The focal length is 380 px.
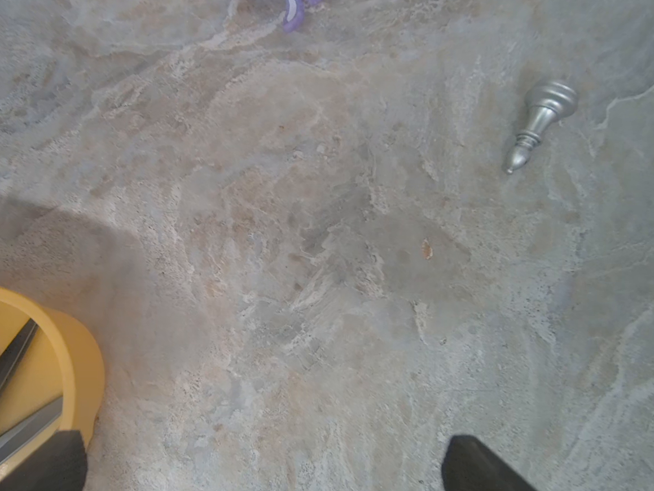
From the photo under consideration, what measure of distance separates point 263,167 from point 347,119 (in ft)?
0.221

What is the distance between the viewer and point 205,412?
0.230 metres

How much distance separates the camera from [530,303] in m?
0.272

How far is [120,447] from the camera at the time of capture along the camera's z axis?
21.9 cm

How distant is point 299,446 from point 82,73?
281mm

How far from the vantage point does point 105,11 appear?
10.08 inches

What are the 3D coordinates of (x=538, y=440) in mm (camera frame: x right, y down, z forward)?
(124, 110, 260)

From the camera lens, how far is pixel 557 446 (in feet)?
0.859

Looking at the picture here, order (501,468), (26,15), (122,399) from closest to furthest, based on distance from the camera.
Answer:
(501,468) → (122,399) → (26,15)

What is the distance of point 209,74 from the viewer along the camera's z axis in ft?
0.856

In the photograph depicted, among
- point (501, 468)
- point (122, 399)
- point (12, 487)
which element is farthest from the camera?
point (122, 399)

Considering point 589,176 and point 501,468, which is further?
point 589,176

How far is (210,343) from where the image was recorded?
0.237 metres

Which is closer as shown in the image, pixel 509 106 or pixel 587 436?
pixel 587 436

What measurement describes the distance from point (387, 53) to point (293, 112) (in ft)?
0.268

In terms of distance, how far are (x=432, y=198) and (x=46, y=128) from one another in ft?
0.898

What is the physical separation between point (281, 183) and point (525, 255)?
0.546 feet

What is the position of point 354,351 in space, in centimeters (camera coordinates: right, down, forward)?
(1.5, 6.3, 25.0)

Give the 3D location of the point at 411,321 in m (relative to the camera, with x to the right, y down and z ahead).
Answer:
(0.051, 0.045, 0.259)

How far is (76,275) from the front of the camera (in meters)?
0.228

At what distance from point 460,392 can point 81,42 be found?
1.132 feet

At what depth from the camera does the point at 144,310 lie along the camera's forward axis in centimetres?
23.3

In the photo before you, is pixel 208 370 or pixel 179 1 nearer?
pixel 208 370
